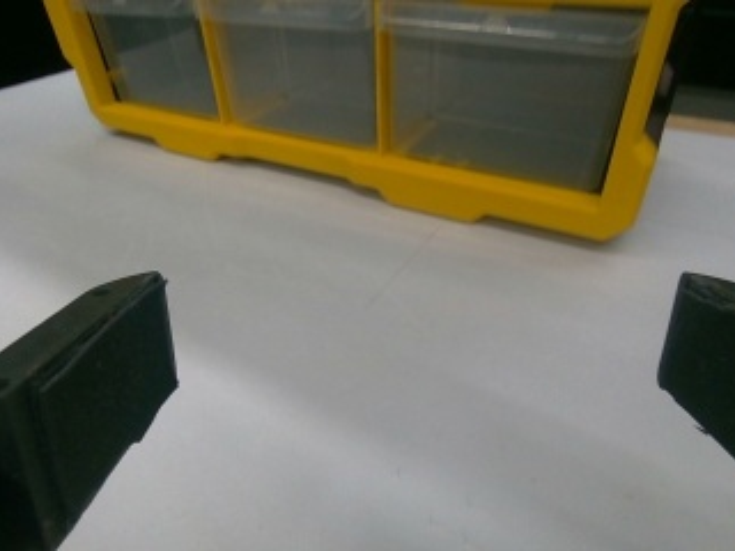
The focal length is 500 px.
I need to know which is nearer the camera, the point at (240, 132) or the point at (726, 301).
[A] the point at (726, 301) [B] the point at (240, 132)
A
How far away does the point at (630, 437) sit from the point where this was shot?
[A] 0.161m [B] 0.071m [C] 0.242m [D] 0.107m
A
how far away is the point at (292, 235) from the camera in this shot
[A] 0.556m [B] 0.063m [C] 0.130m [D] 0.269m
D
In the actual world, the point at (726, 301) is how far from the point at (715, 196)?
[A] 0.526m [B] 0.261m
B
